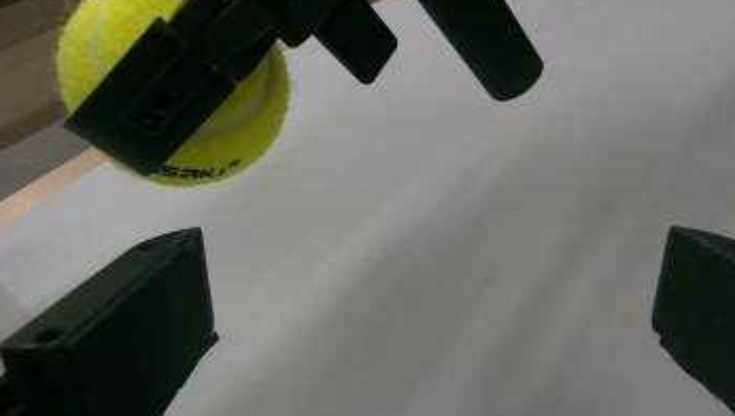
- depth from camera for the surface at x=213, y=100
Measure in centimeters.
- 12.1 centimeters
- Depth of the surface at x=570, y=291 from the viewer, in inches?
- 8.5 inches
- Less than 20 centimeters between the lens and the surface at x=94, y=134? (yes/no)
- yes
